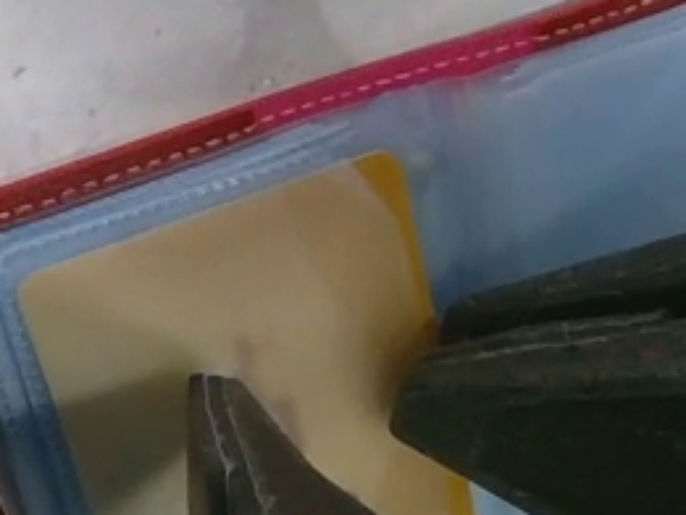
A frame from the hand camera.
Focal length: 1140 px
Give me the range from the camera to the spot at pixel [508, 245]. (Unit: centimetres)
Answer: 17.6 centimetres
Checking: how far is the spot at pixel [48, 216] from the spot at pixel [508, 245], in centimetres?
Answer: 7.0 centimetres
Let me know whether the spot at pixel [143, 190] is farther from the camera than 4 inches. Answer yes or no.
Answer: Yes
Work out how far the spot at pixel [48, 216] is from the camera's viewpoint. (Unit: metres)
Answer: 0.145 metres
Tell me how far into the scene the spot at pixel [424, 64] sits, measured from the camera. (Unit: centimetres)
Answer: 16.7 centimetres
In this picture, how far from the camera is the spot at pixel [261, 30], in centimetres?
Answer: 15.6 centimetres
